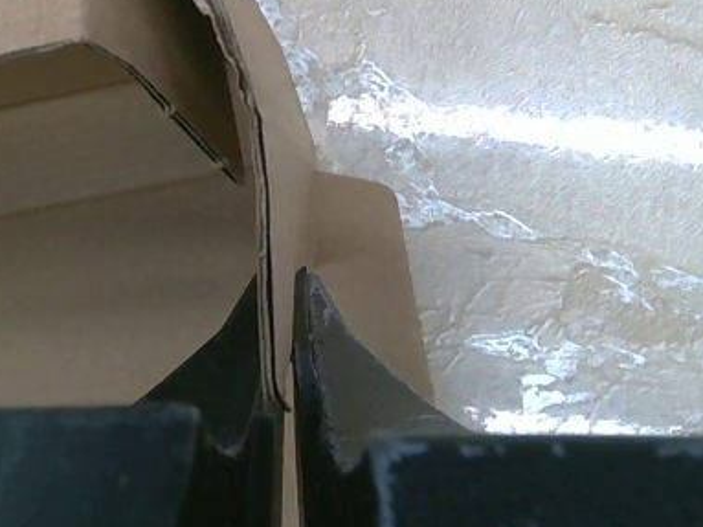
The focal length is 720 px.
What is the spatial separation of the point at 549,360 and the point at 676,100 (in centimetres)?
7.4

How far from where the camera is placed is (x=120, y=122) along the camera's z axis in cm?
18.1

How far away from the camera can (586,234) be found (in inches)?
7.44

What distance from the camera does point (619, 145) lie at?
0.187m

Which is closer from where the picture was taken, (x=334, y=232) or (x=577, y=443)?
(x=577, y=443)

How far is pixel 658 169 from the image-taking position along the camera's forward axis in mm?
188

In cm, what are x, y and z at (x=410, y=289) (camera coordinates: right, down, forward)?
(1.5, 0.6, 19.0)

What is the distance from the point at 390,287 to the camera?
19.0 centimetres

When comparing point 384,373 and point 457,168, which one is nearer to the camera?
point 384,373

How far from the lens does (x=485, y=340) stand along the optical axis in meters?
0.192

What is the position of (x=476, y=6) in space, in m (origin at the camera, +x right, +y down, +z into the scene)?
(0.032, -0.067, 0.186)

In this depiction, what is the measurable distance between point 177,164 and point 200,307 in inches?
1.51

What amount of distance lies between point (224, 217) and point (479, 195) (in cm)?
6.7

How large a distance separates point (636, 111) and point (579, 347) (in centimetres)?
6.2

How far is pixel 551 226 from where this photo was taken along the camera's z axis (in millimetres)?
189

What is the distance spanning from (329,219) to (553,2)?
8.0cm

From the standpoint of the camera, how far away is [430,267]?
7.51 inches

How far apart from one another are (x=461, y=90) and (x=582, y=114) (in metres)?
0.031

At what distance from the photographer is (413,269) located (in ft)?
0.626

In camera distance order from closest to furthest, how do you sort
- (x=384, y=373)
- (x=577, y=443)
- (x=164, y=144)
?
1. (x=577, y=443)
2. (x=384, y=373)
3. (x=164, y=144)

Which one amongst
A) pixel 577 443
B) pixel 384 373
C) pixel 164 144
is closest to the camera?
pixel 577 443

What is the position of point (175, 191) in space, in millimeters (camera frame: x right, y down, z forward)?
(-47, -19, 187)
